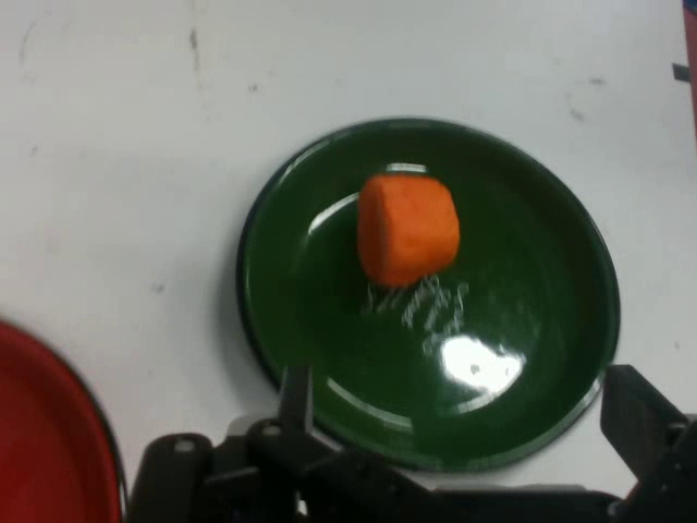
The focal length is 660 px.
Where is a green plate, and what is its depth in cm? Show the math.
Pixel: (459, 371)
Opposite edges: (245, 225), (610, 361)
Size in the image = √((610 - 245)² + (361 - 225)²) = 390 px
Actual size ≈ 22.1 cm
Depth = focal length · actual size / size in the image = 660 · 22.1 / 390 = 37.4 cm
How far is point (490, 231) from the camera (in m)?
0.425
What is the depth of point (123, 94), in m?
0.445
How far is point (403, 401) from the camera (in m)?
0.365
